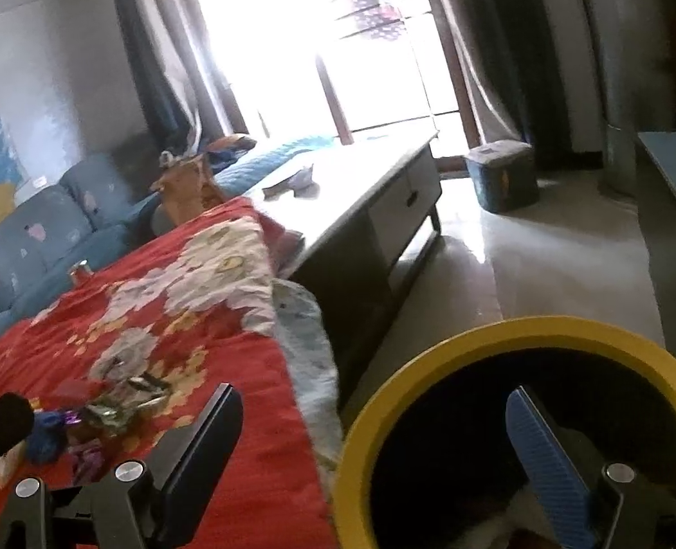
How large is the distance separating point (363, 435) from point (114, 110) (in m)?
3.587

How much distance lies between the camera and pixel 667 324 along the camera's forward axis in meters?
0.661

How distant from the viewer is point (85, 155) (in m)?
2.694

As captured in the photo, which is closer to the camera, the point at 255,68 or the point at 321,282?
the point at 321,282

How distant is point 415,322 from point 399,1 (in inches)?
70.91

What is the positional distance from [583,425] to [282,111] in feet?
8.806

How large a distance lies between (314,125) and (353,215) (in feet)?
5.817

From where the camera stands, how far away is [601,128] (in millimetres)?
1333

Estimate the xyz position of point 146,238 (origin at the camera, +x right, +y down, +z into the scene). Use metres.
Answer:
(-1.121, -0.214, 2.115)

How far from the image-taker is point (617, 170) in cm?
129.2

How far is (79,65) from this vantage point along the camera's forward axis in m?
2.509

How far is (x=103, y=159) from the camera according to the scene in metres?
2.632

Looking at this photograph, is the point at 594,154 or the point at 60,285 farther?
the point at 60,285

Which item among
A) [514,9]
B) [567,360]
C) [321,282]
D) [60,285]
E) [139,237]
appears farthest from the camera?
[139,237]

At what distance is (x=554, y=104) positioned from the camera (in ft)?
4.957

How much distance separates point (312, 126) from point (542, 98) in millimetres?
1526

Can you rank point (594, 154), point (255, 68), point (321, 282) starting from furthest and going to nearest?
point (255, 68)
point (594, 154)
point (321, 282)

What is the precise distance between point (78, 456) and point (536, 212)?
1.673 meters

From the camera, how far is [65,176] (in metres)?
2.440

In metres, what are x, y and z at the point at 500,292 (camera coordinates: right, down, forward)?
(0.509, 0.054, 1.167)

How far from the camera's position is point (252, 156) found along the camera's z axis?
1.988 m

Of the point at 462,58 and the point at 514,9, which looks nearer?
the point at 514,9

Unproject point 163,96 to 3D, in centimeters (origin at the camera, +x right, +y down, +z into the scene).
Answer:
(-123.0, -123.3, 235.2)
